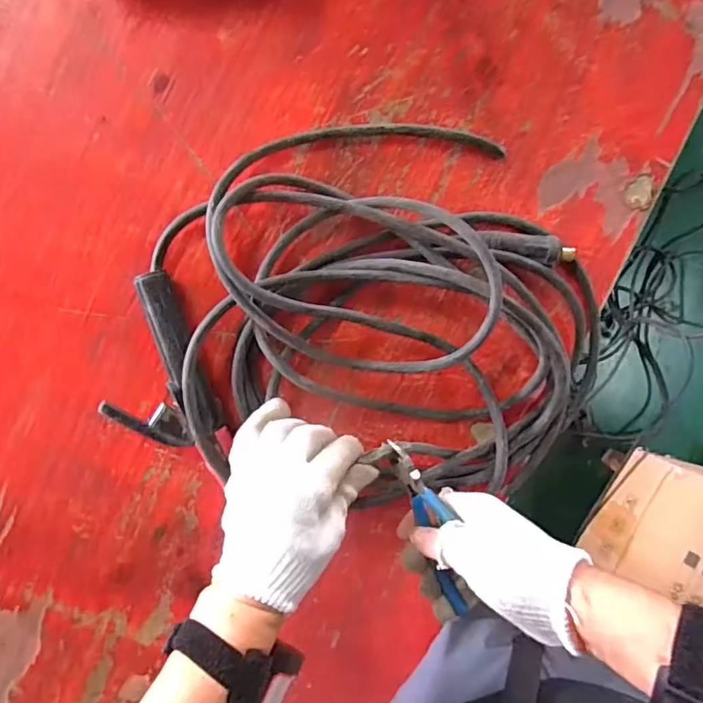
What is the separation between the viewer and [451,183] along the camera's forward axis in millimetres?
512

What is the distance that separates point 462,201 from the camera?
0.515m

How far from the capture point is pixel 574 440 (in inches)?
54.30

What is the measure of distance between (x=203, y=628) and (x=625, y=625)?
0.906 ft

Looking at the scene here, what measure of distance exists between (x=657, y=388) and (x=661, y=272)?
11.79 inches

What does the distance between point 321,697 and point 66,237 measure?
1.694ft

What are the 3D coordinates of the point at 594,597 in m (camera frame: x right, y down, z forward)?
(0.155, 0.157, 0.346)

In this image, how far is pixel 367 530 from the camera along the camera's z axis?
0.535 metres

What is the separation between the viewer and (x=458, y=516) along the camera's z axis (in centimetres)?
42.8

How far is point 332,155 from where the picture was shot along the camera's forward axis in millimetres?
494

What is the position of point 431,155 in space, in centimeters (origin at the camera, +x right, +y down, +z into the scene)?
(7.6, -18.7, 50.5)

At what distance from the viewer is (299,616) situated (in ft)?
1.754

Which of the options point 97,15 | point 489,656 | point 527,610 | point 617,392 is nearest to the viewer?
point 527,610

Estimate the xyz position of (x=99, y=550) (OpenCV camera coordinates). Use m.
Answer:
(-0.242, 0.190, 0.509)

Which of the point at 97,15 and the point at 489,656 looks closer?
the point at 97,15

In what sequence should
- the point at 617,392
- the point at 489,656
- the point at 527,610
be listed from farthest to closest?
1. the point at 617,392
2. the point at 489,656
3. the point at 527,610

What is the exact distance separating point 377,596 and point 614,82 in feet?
1.830

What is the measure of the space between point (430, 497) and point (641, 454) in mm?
1005

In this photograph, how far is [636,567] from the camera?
3.639 ft

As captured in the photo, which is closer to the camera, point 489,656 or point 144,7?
point 144,7

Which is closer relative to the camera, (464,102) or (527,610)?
(527,610)

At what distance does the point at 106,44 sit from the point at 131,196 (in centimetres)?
13.5

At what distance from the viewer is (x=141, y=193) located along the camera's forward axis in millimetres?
482
